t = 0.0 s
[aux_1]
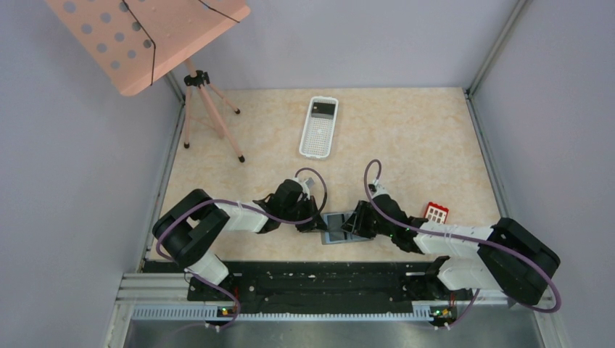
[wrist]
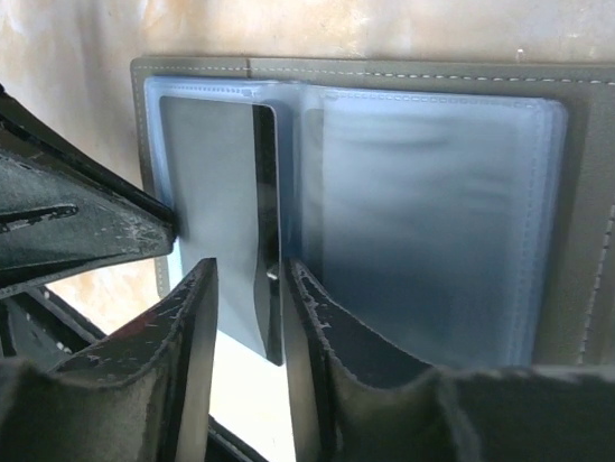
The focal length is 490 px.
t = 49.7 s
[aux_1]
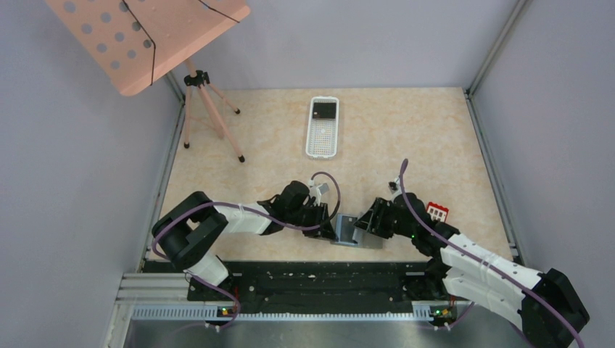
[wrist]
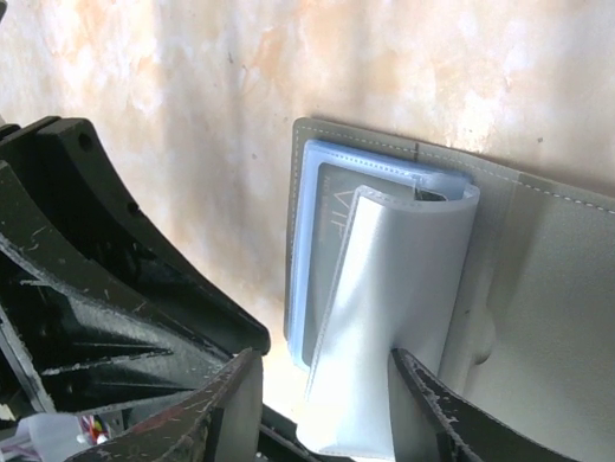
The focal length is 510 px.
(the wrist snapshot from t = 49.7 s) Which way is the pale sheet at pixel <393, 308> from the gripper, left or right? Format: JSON {"result": "right"}
